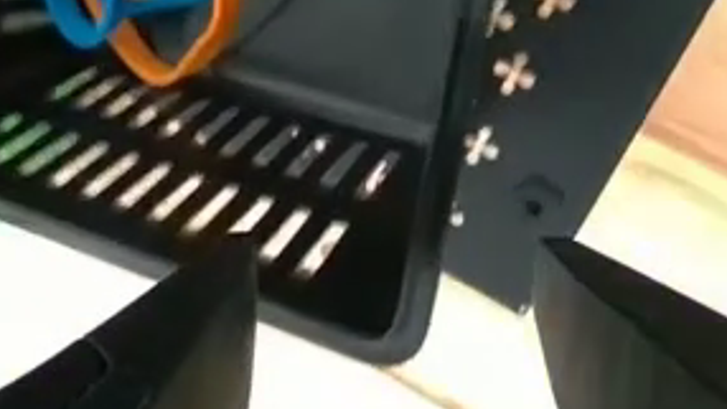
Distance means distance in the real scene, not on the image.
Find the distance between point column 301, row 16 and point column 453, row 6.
around 3 centimetres
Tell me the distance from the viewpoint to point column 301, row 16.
around 17 centimetres
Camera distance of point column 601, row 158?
around 15 centimetres
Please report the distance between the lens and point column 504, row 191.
around 16 centimetres
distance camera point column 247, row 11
around 17 centimetres
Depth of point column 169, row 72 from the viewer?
around 18 centimetres
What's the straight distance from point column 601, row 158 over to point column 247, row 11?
around 8 centimetres
